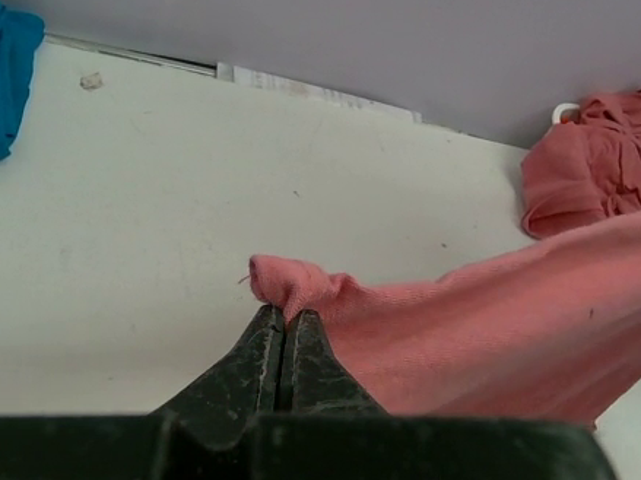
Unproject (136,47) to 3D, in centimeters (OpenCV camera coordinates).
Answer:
(-23.7, -24.8, 73.8)

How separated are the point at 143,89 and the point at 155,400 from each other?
14.78 inches

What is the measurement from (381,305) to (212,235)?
46.1 cm

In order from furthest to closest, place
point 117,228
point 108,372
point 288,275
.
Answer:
point 117,228 → point 108,372 → point 288,275

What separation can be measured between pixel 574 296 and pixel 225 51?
0.662 metres

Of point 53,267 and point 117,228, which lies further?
point 117,228

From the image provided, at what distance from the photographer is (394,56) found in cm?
80.7

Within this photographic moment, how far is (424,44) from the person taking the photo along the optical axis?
79.5 centimetres

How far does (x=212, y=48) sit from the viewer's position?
758 mm

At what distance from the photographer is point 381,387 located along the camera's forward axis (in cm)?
17.0

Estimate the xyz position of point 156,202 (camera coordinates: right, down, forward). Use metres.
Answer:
(-0.172, -0.040, 0.602)

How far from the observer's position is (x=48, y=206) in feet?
1.803

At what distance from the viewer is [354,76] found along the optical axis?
830mm

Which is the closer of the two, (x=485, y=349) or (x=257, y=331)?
(x=257, y=331)

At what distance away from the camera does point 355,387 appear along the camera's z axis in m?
0.092

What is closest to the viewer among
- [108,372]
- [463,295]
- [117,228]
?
[463,295]

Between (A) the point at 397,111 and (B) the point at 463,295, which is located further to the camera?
(A) the point at 397,111

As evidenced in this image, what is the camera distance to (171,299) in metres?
0.548

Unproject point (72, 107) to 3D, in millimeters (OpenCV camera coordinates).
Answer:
(-271, -145, 623)

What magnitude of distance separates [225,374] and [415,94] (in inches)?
32.59

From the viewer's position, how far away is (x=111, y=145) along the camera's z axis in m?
0.618

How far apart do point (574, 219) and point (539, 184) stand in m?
0.076

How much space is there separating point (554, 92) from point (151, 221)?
2.158ft
